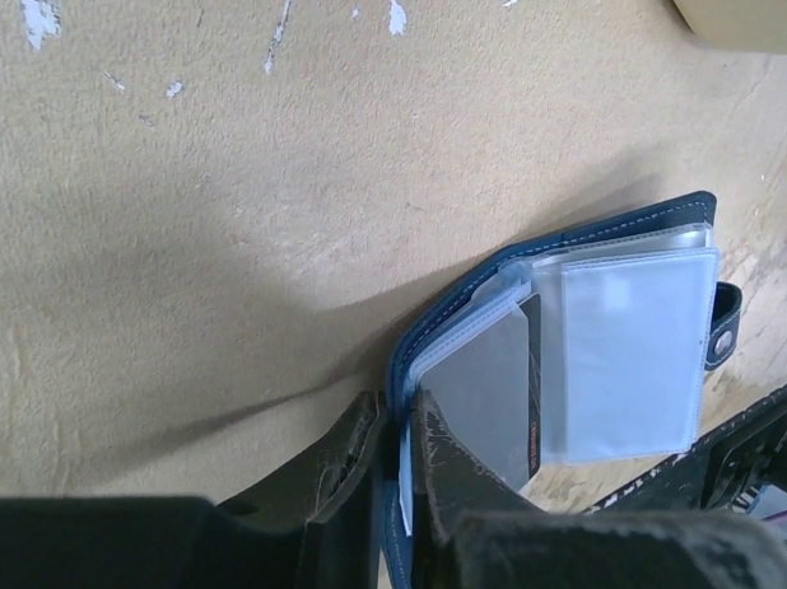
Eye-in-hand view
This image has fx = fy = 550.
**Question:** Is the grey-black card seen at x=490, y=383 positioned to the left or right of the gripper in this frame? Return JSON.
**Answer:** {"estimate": "right"}

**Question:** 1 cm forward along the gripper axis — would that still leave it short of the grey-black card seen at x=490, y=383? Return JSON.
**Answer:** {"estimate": true}

